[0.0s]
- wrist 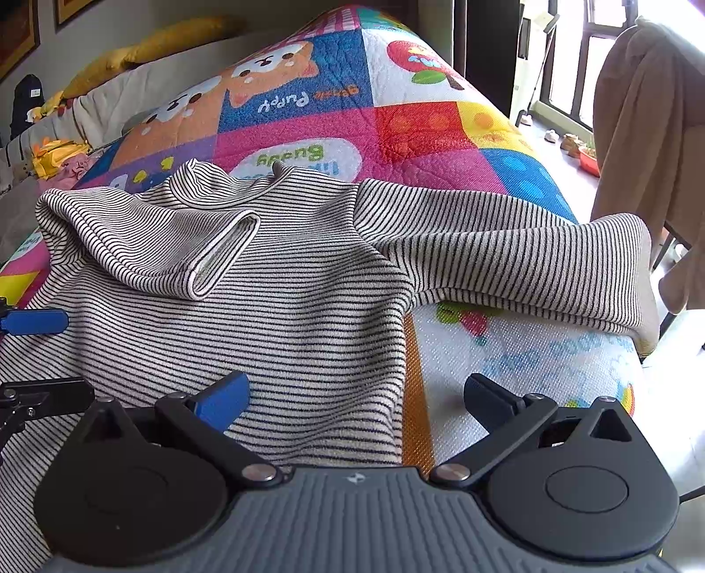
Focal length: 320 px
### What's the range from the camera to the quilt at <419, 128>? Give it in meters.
0.324 m.

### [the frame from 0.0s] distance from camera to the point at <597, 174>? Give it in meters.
1.751 m.

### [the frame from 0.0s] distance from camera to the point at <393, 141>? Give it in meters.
0.322 m.

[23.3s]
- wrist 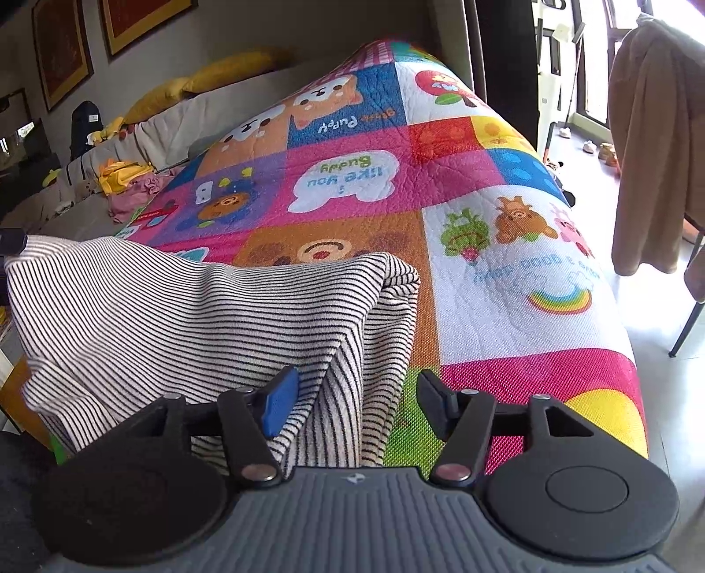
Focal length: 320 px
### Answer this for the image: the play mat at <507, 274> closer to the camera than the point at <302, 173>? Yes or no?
Yes.

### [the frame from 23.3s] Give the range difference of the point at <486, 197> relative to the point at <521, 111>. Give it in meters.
-0.619 m.

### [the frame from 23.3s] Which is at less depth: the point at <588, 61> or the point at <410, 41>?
The point at <410, 41>.

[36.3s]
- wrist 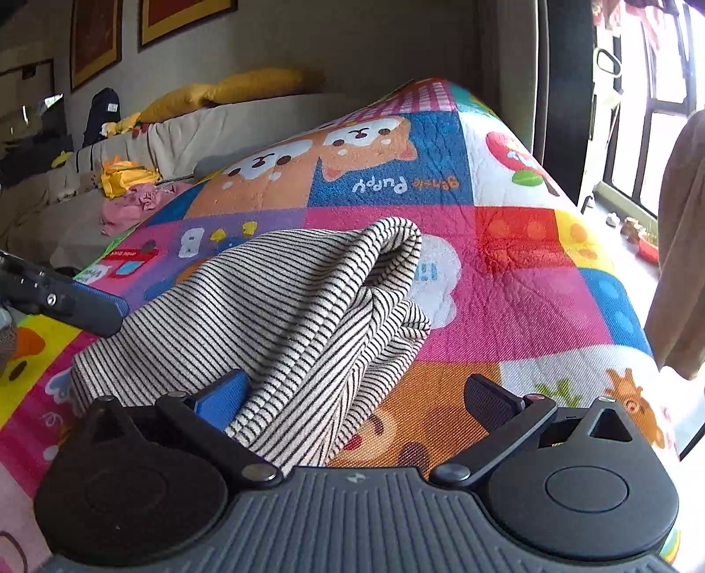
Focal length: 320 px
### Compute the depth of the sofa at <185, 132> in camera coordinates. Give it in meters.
1.150 m.

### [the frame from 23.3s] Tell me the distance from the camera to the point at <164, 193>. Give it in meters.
0.556 m.

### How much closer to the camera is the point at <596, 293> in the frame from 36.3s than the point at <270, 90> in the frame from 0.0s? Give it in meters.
0.120 m.

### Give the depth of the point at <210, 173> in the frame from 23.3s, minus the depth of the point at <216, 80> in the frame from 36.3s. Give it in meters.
-0.623 m.

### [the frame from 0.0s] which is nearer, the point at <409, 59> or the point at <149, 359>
The point at <149, 359>.

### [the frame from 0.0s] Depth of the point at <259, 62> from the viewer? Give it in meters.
0.373 m.

